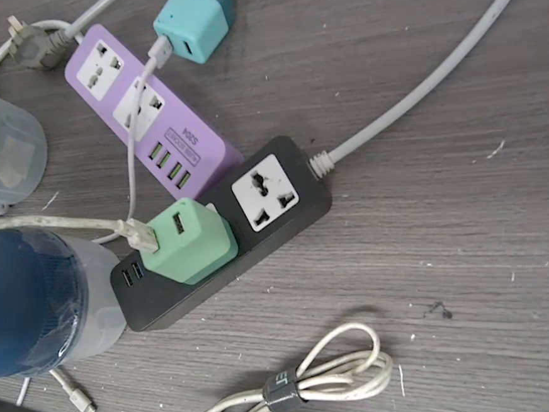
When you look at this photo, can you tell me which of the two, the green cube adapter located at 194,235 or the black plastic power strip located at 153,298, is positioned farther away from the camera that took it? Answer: black plastic power strip
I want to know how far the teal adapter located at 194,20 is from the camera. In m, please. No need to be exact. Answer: 0.29
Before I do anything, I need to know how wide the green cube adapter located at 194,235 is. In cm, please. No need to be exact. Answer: 5
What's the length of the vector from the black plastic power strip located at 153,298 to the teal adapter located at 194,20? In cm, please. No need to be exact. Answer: 18
